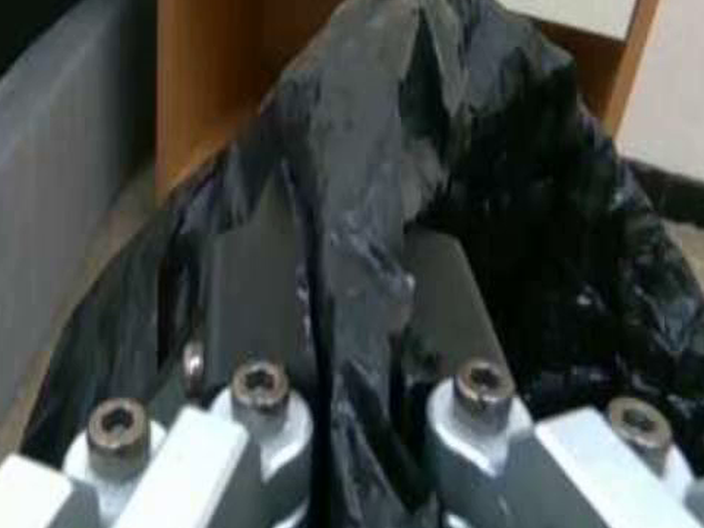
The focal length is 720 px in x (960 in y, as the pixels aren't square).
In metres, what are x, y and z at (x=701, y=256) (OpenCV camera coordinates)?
(0.425, -0.009, 0.935)

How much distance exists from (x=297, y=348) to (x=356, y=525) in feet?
0.06

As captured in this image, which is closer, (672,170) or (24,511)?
(24,511)

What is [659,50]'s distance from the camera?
35.17 inches

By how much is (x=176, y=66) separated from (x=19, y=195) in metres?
0.18

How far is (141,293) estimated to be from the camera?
13.9cm

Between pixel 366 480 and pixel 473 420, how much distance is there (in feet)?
0.05

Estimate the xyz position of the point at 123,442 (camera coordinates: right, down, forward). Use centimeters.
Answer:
(-2.7, 1.6, 8.3)

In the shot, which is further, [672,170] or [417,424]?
[672,170]

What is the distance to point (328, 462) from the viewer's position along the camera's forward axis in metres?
0.10

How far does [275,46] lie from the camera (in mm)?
980

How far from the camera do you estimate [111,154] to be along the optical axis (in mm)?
740

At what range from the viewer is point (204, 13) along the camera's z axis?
708mm

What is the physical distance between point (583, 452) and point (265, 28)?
934 mm

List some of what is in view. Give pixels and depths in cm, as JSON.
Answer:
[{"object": "bag", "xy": [438, 136], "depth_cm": 14.0}]

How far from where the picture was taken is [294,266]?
0.11 m

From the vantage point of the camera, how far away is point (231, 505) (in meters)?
0.08

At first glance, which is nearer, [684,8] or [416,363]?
[416,363]
